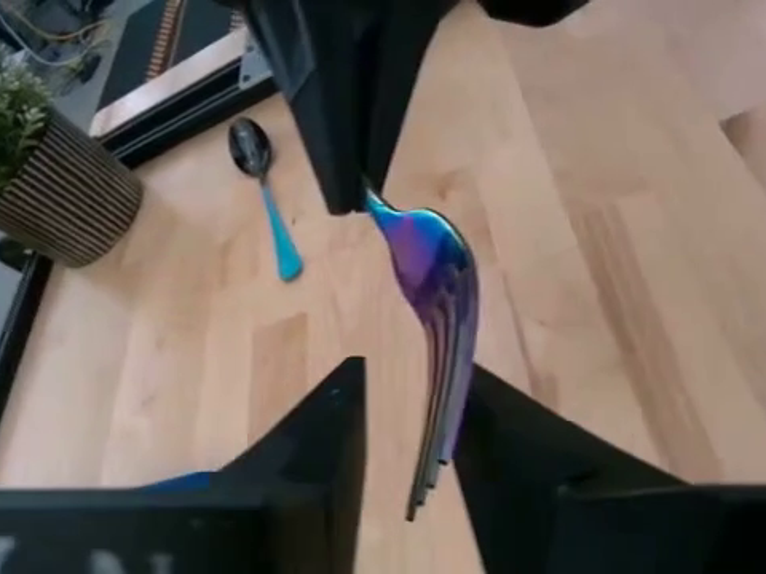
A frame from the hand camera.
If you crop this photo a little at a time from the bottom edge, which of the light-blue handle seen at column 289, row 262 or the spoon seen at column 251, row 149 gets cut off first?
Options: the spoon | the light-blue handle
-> the light-blue handle
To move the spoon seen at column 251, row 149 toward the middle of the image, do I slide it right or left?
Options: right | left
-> right
